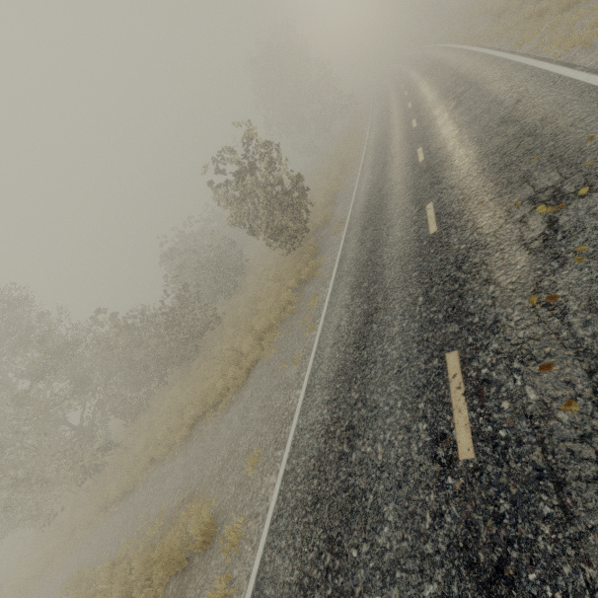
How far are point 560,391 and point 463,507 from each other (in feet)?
4.94

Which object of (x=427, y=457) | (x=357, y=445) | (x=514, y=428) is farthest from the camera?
(x=357, y=445)

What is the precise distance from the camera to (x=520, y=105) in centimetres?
790

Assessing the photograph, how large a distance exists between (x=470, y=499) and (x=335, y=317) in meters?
5.46

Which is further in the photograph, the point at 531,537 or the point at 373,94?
the point at 373,94

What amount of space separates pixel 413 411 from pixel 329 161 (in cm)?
3267

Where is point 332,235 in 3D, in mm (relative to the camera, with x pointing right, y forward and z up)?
(1515, 14461, 2895)

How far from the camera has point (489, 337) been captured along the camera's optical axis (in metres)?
4.11

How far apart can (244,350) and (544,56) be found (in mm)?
13135

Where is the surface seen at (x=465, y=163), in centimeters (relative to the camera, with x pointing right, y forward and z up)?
(423, 804, 344)

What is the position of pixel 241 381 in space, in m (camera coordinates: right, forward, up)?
(-2.12, 11.57, -3.04)

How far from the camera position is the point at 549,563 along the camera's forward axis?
238 centimetres

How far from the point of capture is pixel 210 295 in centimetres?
2526

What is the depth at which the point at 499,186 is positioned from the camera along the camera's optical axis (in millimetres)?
6194

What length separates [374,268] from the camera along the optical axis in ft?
26.8

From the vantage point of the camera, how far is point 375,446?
4.42m

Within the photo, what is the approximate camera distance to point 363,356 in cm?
605

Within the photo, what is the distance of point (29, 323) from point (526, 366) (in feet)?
72.3

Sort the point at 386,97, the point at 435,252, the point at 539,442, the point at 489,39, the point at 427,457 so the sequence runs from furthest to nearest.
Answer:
1. the point at 386,97
2. the point at 489,39
3. the point at 435,252
4. the point at 427,457
5. the point at 539,442

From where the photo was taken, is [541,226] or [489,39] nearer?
[541,226]

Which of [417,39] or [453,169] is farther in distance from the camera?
[417,39]

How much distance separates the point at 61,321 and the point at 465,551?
22390 mm
